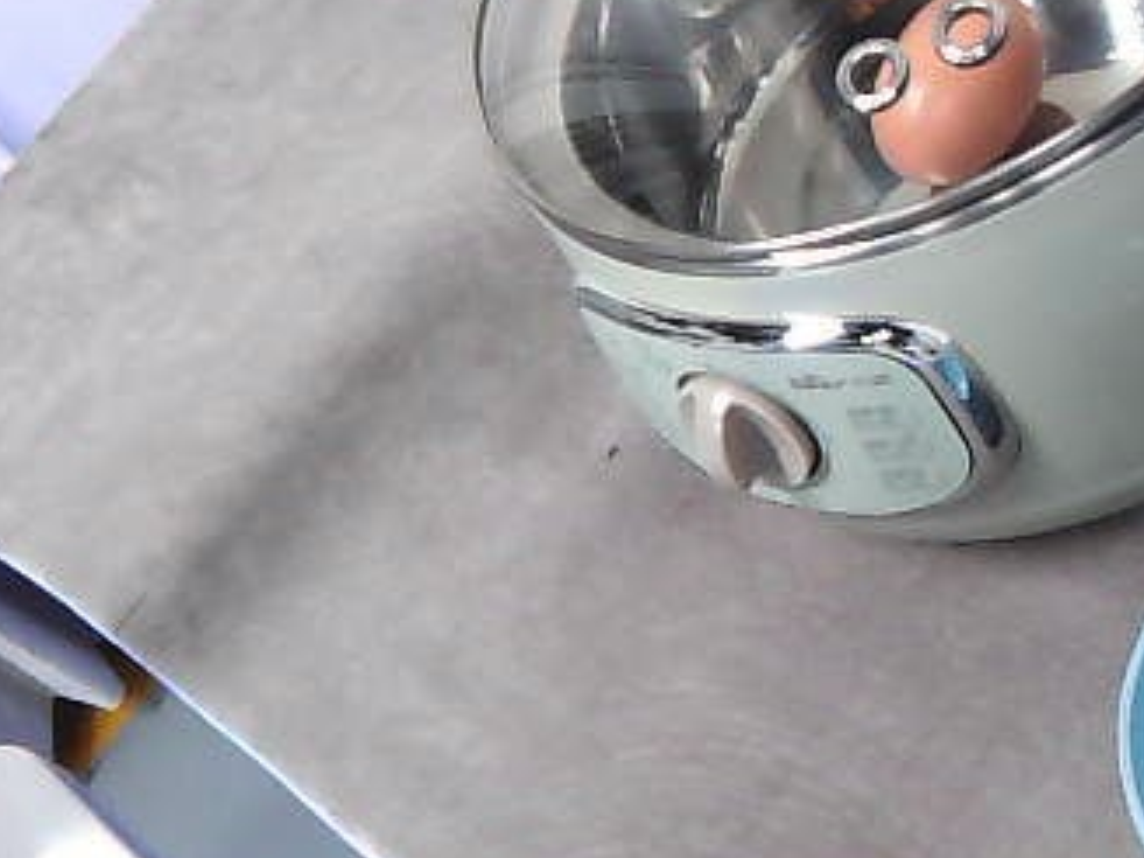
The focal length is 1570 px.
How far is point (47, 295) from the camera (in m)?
0.736
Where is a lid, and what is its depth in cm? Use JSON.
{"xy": [687, 33], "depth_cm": 46.9}
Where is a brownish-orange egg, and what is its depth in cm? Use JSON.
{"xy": [967, 96], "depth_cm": 42.0}
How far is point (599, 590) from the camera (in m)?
0.506
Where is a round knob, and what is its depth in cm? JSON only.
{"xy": [750, 439], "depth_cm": 38.7}
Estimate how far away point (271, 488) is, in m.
0.600
